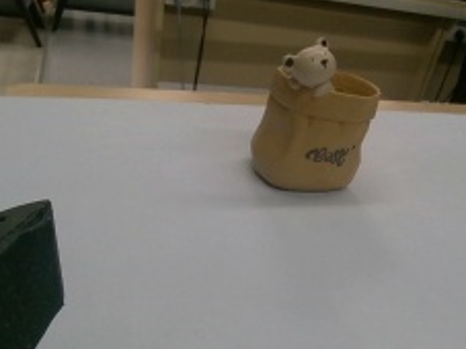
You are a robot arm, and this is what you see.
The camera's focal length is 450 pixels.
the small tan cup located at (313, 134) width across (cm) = 8
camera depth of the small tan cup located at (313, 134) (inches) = 12
